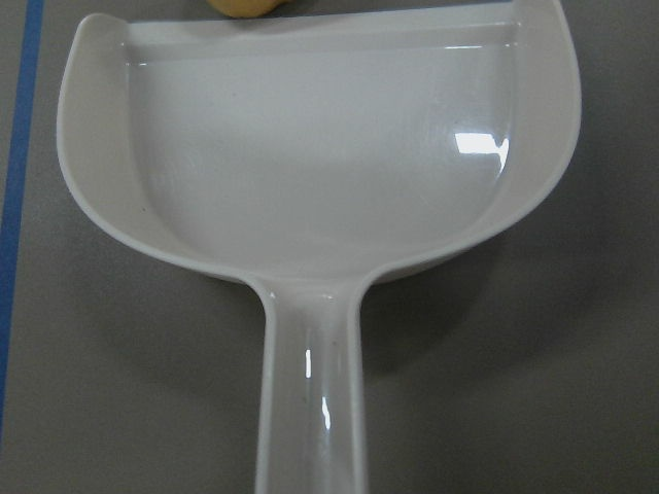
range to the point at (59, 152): 18.6 centimetres.
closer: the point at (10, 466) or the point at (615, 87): The point at (10, 466).
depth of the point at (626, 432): 19.7 centimetres.
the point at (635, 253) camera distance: 21.7 centimetres.
